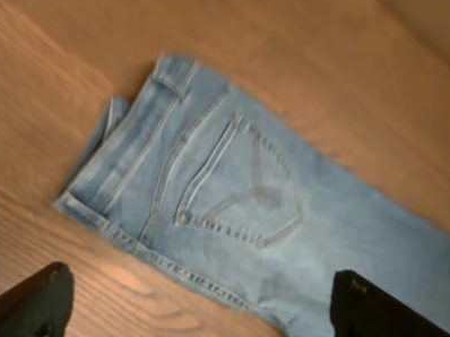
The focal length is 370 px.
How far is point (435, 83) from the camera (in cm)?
57.9
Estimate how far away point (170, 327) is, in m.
0.415
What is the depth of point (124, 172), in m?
0.423
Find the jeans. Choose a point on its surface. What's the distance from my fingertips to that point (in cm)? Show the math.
Where the fingertips would meet: pixel (201, 282), depth ~ 9.5 cm
Jeans: pixel (201, 187), depth ~ 44.8 cm
Ahead = object depth - fingertip depth = 44.8 - 9.5 = 35.3 cm
Right of the fingertips ~ -0.3 cm
Down from the fingertips ~ 0.9 cm
Total distance = sqrt(ahead**2 + right**2 + down**2) = sqrt(35.3**2 + (-0.3)**2 + 0.9**2) = 35.3 cm
